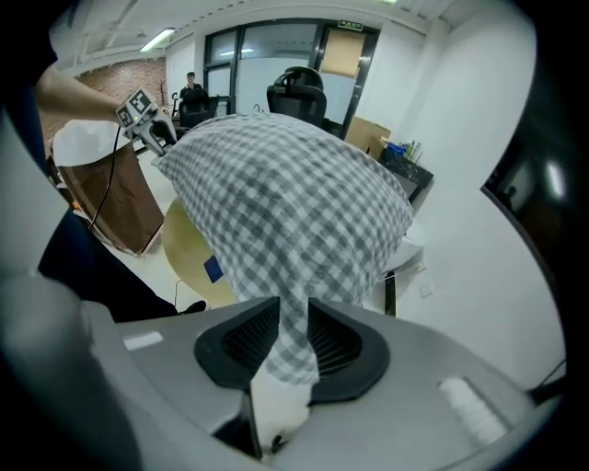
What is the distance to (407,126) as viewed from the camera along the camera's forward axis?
4.193 ft

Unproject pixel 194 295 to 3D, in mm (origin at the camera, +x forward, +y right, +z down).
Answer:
(747, -668, 432)

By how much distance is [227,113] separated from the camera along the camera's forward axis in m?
2.472

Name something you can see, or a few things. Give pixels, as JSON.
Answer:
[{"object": "pillow", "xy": [277, 406]}]

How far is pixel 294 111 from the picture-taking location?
642mm

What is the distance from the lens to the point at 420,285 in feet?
2.248

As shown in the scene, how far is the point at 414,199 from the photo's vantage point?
103.3 centimetres

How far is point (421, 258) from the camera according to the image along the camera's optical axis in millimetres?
768

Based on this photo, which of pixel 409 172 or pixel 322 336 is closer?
pixel 322 336

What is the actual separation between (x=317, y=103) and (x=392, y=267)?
114.0 centimetres

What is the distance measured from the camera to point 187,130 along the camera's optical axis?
0.976 m

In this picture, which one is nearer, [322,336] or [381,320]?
[381,320]

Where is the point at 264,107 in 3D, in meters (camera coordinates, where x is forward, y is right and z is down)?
(2.189, -0.624, -2.450)

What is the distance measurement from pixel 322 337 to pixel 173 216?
421 mm

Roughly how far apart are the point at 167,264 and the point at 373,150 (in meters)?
2.147

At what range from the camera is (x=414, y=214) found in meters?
0.994

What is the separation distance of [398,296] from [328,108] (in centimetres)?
289.4

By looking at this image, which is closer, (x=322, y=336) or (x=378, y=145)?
(x=322, y=336)
